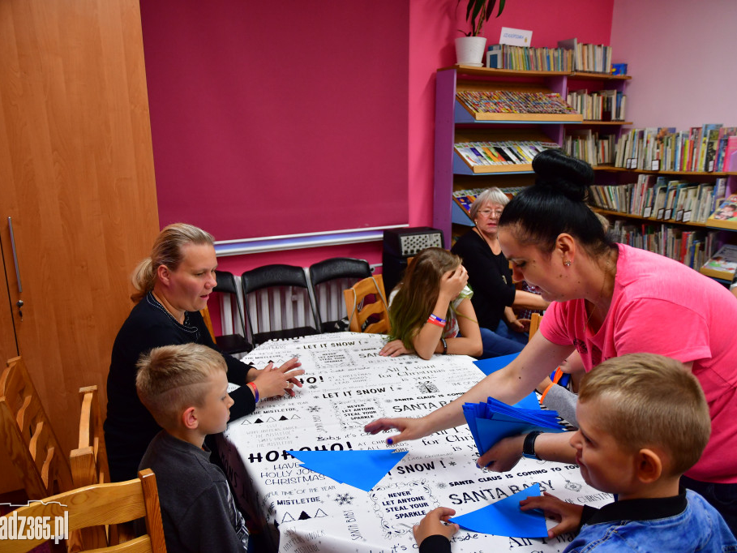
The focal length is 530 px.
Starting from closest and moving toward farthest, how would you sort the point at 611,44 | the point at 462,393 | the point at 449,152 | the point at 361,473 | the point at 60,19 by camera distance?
the point at 361,473, the point at 462,393, the point at 60,19, the point at 449,152, the point at 611,44

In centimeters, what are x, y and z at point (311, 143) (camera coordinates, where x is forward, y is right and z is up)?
(397, -42, 99)

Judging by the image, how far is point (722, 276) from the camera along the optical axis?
12.9 ft

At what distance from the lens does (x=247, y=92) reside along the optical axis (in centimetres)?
367

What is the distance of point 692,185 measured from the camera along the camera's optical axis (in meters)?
4.41

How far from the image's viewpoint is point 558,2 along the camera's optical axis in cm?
490

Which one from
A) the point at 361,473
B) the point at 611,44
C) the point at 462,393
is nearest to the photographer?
the point at 361,473

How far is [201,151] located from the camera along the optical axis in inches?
142

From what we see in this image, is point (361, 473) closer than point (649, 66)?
Yes

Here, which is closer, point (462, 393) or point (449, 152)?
point (462, 393)

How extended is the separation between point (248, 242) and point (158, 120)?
1021 mm

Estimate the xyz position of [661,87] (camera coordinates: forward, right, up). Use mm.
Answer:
(4909, 2643, 1711)

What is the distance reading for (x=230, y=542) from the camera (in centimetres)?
134

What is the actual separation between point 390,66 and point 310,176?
1054 mm

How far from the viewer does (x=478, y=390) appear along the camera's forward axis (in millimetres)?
1676

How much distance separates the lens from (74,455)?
129 centimetres

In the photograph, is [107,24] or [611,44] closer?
[107,24]

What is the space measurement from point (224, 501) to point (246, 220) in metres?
2.72

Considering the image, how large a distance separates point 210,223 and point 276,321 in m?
0.88

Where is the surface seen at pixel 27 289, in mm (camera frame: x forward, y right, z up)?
(2655, -1727, -68)

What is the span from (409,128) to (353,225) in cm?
92

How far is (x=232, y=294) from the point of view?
12.6 feet

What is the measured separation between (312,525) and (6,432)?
930mm
